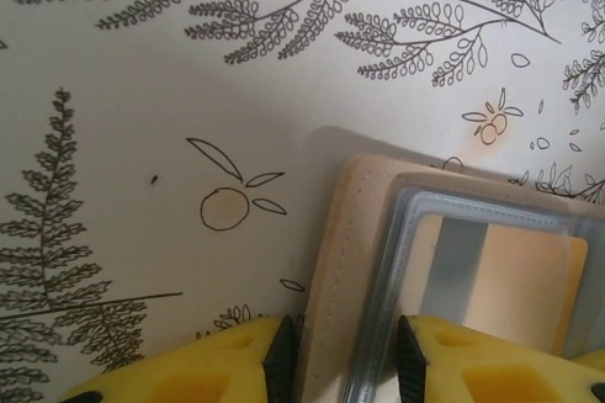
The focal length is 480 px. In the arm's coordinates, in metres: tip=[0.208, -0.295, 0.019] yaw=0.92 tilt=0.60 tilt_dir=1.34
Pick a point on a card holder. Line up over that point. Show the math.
Card holder: at (505, 277)
Spot straight below the gripper: (346, 336)
Offset right in the image ≈ 0.040 m
Offset up in the image ≈ 0.003 m
Image right, in the arm's axes = (cos(yaw), sin(yaw)) = (cos(0.92), sin(0.92)) = (0.606, 0.796)
Image up, in the arm's axes = (-sin(yaw), cos(yaw)) = (-0.796, 0.606)
Move = offset right × image right + offset up × image up = 0.040 × (0.606, 0.796) + 0.003 × (-0.796, 0.606) = (0.022, 0.034) m
Target = tip + move = (0.208, -0.295) + (0.022, 0.034) = (0.230, -0.261) m
Length of the move = √(0.022² + 0.034²) = 0.040 m
Already lined up (within 0.02 m)? 0.040 ≥ 0.02, so no
